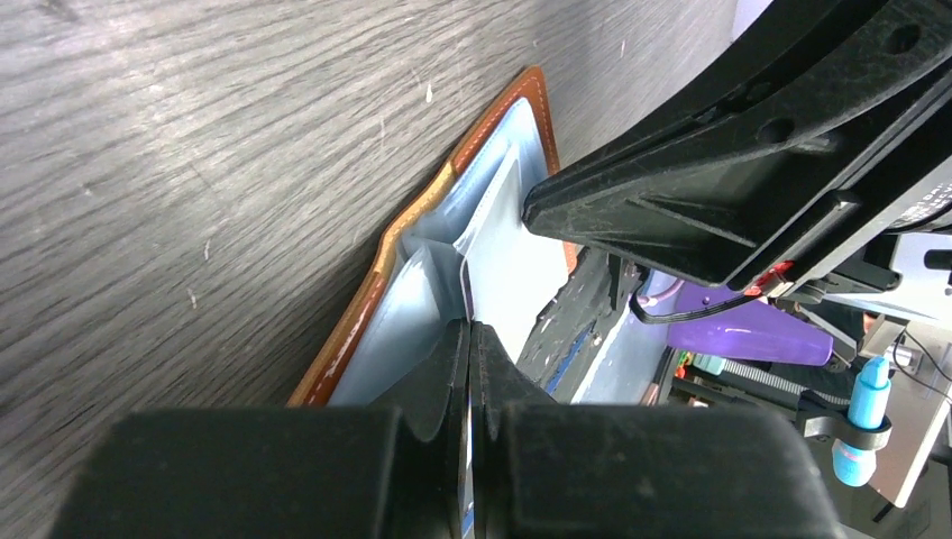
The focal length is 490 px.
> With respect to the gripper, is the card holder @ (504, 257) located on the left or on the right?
The lateral correction needed for the card holder @ (504, 257) is to the right.
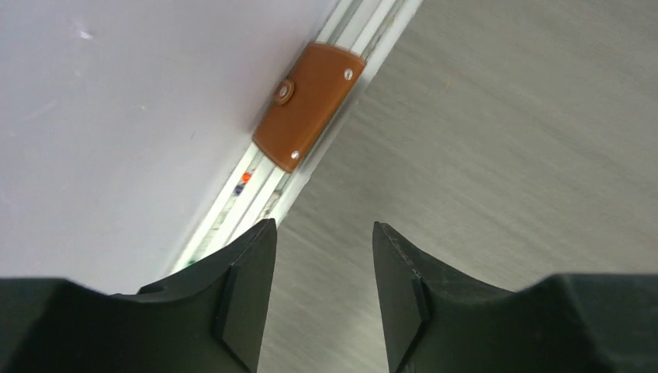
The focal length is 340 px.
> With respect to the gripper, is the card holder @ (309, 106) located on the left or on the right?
The lateral correction needed for the card holder @ (309, 106) is to the left.
